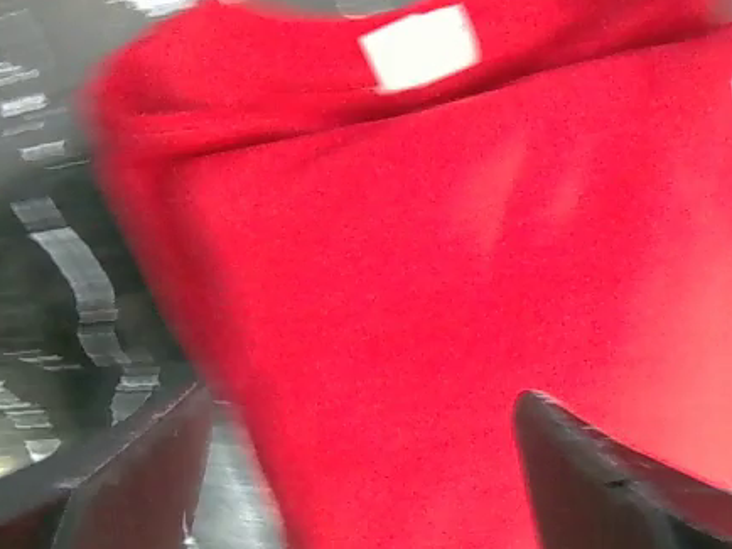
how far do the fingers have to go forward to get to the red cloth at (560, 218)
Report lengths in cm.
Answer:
About 10.1 centimetres.
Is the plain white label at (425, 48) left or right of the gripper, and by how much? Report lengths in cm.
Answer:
2.1 centimetres right.
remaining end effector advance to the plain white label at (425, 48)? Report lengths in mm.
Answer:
About 145 millimetres.
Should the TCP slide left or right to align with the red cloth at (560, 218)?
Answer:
Right.
